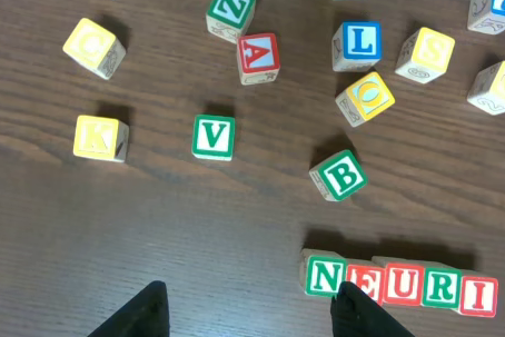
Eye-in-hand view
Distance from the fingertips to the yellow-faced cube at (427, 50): 26.9 centimetres.
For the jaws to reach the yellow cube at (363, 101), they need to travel 8.8 centimetres right, 0.1 centimetres up and 20.3 centimetres forward.
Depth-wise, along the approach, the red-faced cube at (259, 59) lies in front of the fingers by 21.3 centimetres.
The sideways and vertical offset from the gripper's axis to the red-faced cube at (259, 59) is 0.9 centimetres right and 3.0 centimetres up.
